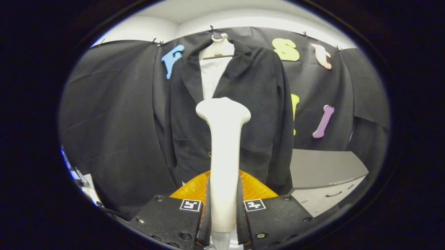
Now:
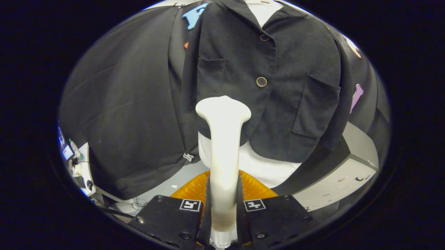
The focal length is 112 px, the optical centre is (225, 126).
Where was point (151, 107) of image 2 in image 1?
[143, 154]
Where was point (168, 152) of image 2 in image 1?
[162, 191]
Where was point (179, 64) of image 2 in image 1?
[162, 116]
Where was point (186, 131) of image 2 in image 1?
[176, 174]
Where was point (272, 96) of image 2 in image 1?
hidden
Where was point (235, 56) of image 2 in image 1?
[193, 137]
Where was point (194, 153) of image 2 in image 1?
hidden
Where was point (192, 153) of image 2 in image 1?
hidden
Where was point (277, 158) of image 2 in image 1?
hidden
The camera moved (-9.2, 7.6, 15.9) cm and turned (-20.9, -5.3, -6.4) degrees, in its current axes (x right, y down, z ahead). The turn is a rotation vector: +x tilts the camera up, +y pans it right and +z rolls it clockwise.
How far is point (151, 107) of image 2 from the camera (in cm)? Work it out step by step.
Same point in image 1: (143, 154)
Lens distortion: too large to triangulate
Estimated depth: about 73.8 cm
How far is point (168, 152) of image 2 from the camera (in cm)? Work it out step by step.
Same point in image 1: (162, 191)
Lens distortion: too large to triangulate
Estimated depth: about 108.1 cm
